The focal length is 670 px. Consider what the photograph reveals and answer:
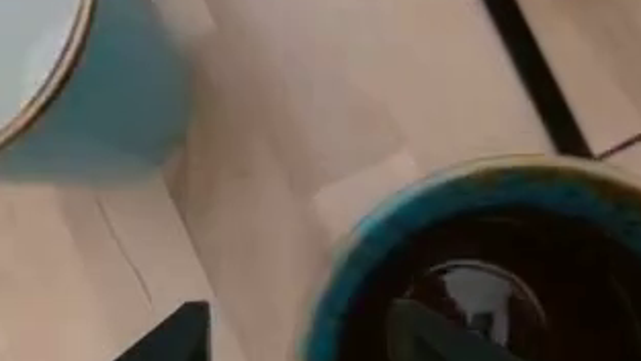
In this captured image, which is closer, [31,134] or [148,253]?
[31,134]

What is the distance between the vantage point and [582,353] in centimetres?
23.6

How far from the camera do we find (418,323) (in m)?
0.098

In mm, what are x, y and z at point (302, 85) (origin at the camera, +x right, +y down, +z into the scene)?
(-8, -37, 266)

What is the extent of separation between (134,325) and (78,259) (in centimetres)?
3.6

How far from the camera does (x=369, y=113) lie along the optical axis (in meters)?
0.262

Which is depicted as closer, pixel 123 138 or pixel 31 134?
pixel 31 134

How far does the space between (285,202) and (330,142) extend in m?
0.029

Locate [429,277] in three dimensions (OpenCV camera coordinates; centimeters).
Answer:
(3.8, 3.5, 24.1)

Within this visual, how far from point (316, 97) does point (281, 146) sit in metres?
0.024

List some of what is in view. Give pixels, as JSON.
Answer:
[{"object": "dark brown mug", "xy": [619, 300]}]

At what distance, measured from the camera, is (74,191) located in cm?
26.7

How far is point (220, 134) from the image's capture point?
0.872 ft

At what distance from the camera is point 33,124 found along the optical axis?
153mm

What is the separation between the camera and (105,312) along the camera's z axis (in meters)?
0.260

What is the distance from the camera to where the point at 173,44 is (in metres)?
0.255

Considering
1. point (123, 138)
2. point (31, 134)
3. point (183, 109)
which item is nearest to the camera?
point (31, 134)

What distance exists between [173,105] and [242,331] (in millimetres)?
91
